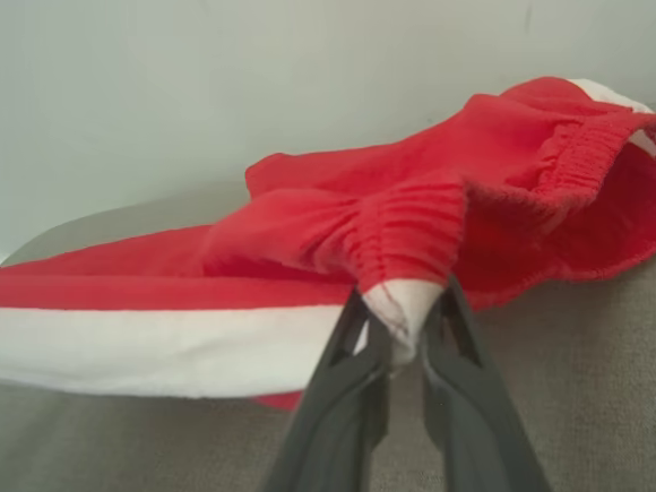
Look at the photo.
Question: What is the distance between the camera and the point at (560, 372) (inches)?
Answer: It's about 5.9 in away.

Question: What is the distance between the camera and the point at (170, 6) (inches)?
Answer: It's about 20.6 in away.

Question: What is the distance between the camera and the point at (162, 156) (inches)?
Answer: It's about 26.8 in away.

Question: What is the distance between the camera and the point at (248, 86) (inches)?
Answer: It's about 22.0 in away.

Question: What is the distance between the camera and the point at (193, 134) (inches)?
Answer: It's about 25.0 in away.

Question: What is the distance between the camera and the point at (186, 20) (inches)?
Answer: It's about 20.8 in away.

